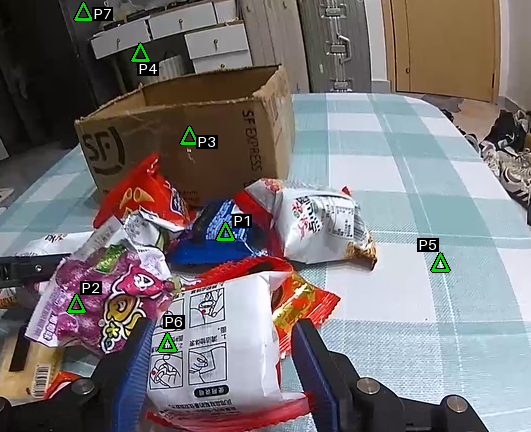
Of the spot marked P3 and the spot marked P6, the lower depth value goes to the spot marked P6.
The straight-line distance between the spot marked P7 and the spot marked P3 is 2113 mm.
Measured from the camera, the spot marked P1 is 216 mm away.
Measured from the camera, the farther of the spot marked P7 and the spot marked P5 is the spot marked P7.
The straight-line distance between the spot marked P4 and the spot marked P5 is 2346 mm.
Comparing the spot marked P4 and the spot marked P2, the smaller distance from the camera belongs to the spot marked P2.
